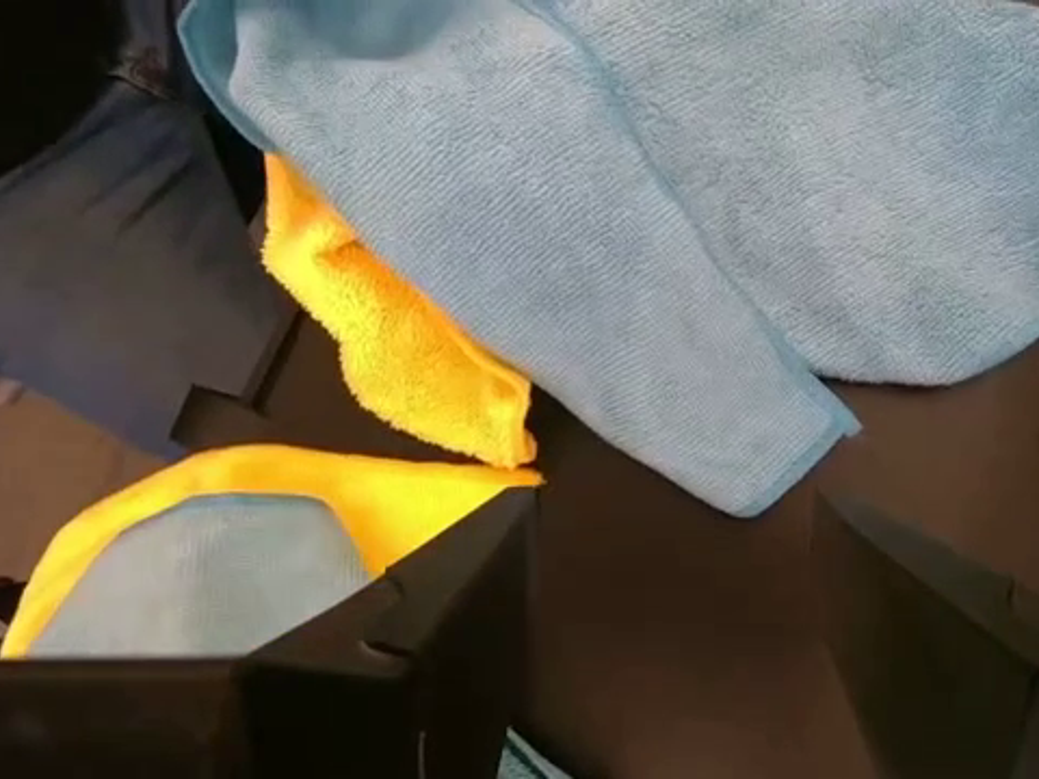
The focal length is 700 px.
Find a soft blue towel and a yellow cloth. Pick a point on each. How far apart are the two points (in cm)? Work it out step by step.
Soft blue towel: at (892, 154), depth ≈ 24.8 cm
Yellow cloth: at (429, 381), depth ≈ 25.8 cm
Gap in the image plane ≈ 18.5 cm
Depth gap = 25.8 - 24.8 = 1.0 cm
Straight-line distance = √(gap in the image plane² + depth gap²) = √(18.5² + 1.0²) = 18.5 cm
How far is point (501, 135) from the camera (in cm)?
20.7
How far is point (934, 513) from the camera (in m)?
0.24
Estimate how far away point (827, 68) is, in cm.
24.2
